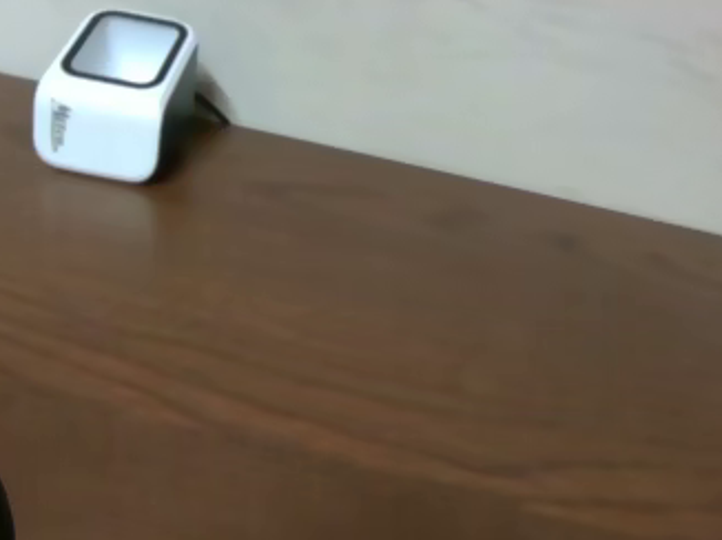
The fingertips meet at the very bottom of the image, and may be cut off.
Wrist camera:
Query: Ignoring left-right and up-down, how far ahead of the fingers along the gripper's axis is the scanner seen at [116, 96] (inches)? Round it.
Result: approx. 16in
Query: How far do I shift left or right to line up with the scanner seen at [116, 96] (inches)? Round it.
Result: left: 7in
